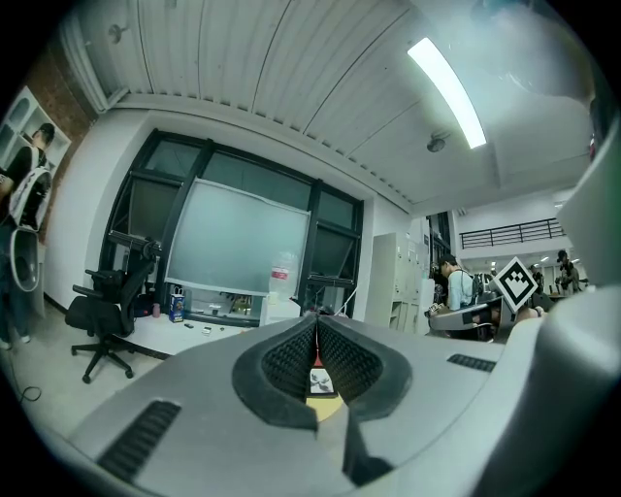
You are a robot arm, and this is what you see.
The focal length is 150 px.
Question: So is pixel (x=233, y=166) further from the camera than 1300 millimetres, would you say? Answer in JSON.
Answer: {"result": true}

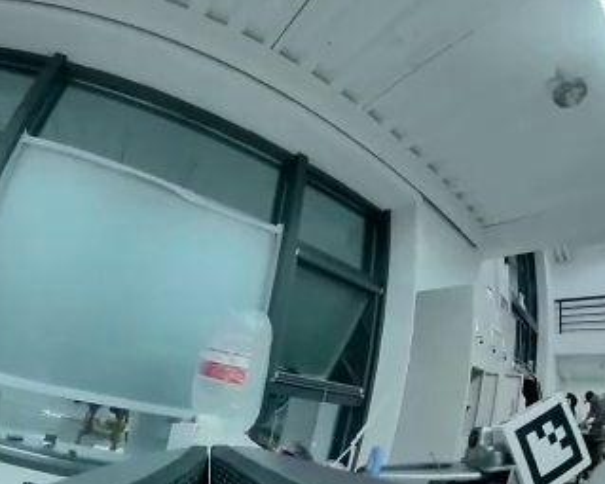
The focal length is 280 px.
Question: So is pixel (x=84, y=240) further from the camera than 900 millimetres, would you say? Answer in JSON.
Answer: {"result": true}

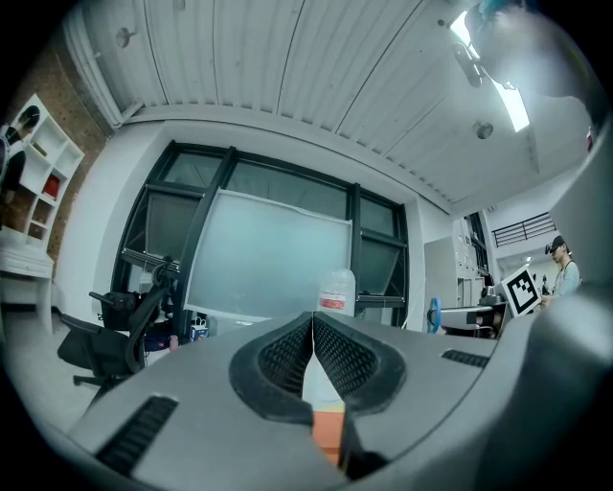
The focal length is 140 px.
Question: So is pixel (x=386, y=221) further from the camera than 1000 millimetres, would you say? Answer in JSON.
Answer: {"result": true}

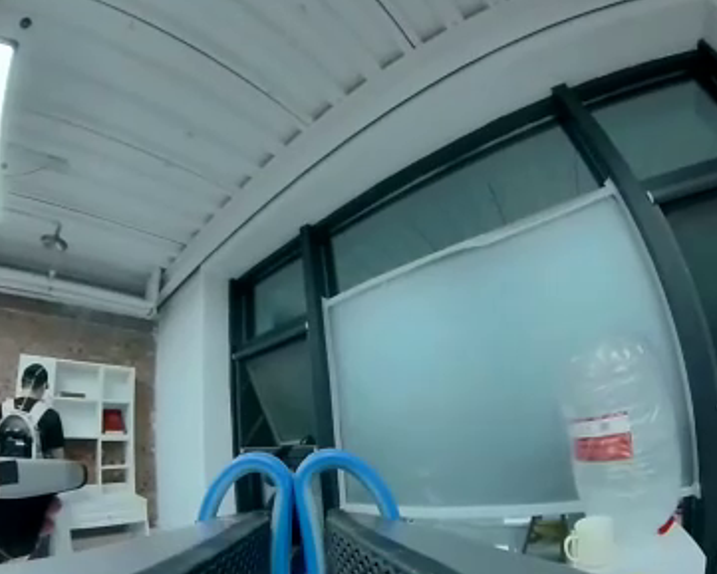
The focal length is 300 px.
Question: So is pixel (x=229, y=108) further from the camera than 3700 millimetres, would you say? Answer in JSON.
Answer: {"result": false}

